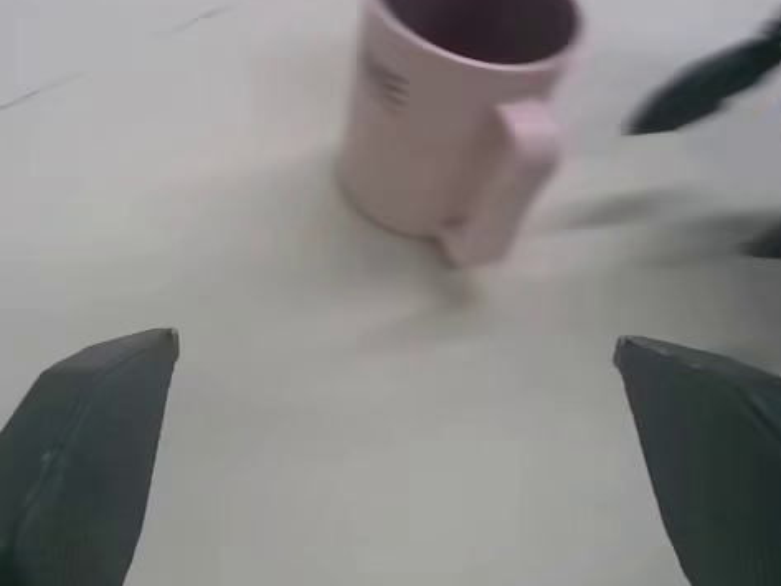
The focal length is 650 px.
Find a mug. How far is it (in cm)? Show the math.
Location: (448, 96)
Opposite edges: (354, 84), (551, 117)
Apparent span = √((551 − 354)² + (117 − 84)²) = 200 px
True span ≈ 7.3 cm
Depth = focal length × true span / apparent span = 650 × 7.3 / 200 = 23.7 cm
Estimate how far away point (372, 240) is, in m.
0.274
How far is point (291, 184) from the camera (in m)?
0.286
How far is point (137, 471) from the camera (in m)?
0.082
